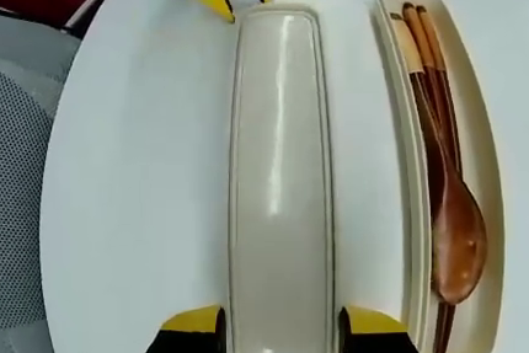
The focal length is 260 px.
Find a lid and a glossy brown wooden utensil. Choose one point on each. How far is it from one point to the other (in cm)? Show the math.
Lid: at (279, 180), depth ≈ 12.9 cm
Glossy brown wooden utensil: at (457, 219), depth ≈ 10.4 cm
Difference in the image plane ≈ 8.7 cm
Depth difference = 12.9 − 10.4 = 2.5 cm
Straight-line distance = √(difference in the image plane² + depth difference²) = √(8.7² + 2.5²) = 9.1 cm
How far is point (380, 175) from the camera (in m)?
0.127
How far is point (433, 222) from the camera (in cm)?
10.6
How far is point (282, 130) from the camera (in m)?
0.133
